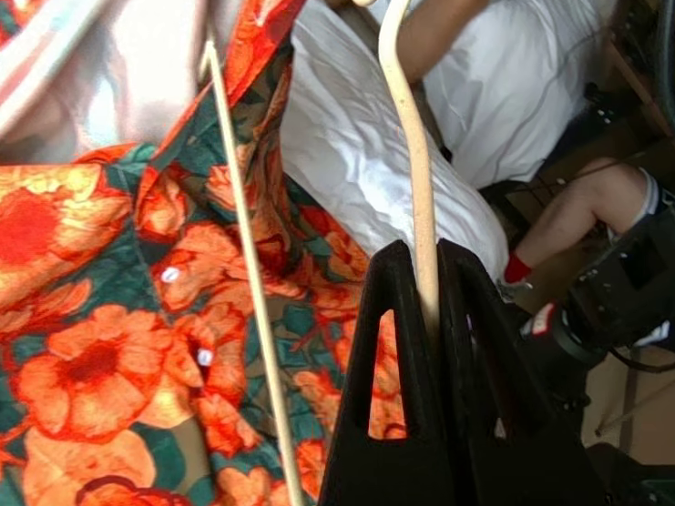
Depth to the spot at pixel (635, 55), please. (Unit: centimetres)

The spot at pixel (635, 55) appears at a camera distance of 107 centimeters.

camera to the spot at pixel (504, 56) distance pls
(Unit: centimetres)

The depth of the spot at pixel (504, 56) is 127 centimeters.

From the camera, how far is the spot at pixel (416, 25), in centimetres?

From where the picture was taken, the spot at pixel (416, 25) is about 131 centimeters away.

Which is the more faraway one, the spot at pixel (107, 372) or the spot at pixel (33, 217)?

Of the spot at pixel (107, 372) and the spot at pixel (33, 217), the one farther from the camera is the spot at pixel (107, 372).

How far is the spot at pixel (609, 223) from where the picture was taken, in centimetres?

The depth of the spot at pixel (609, 223) is 148 centimeters.

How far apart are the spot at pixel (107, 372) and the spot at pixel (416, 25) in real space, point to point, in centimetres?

The spot at pixel (416, 25) lies at a distance from the spot at pixel (107, 372) of about 111 centimeters.

